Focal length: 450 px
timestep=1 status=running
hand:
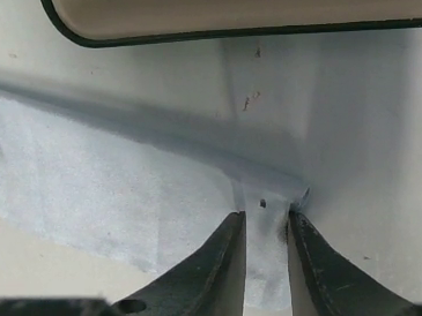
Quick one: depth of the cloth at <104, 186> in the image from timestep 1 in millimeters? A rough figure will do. approximately 174 millimetres
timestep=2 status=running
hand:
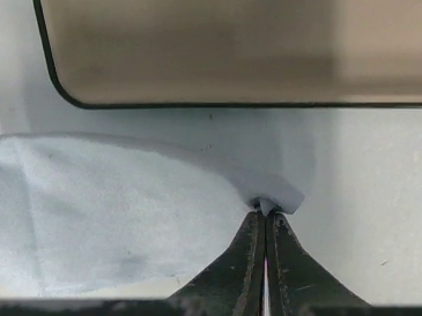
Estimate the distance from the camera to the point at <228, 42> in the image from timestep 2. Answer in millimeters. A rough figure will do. approximately 167 millimetres
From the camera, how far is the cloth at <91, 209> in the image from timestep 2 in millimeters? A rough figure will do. approximately 174 millimetres
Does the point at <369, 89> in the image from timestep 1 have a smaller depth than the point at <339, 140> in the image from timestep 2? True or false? true
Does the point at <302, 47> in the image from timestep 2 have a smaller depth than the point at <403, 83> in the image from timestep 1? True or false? false
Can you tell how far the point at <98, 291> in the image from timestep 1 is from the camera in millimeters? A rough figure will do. approximately 206 millimetres
